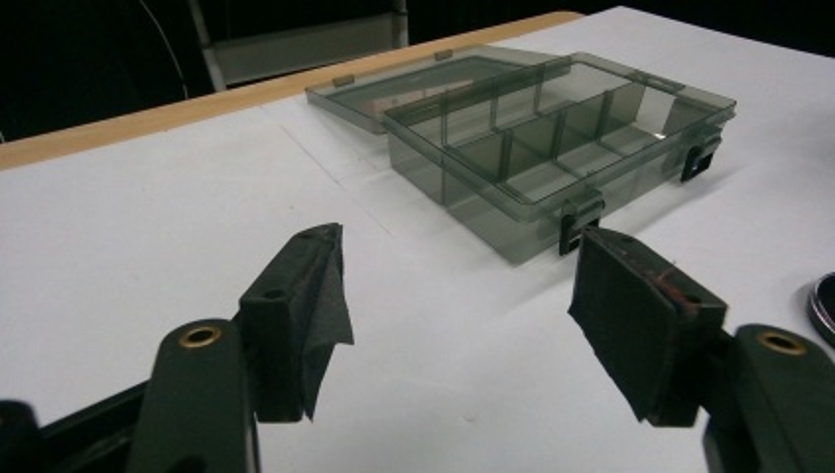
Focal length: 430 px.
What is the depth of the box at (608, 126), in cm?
28.7
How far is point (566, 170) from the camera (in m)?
0.294
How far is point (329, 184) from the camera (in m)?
0.289
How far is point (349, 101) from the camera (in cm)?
37.4
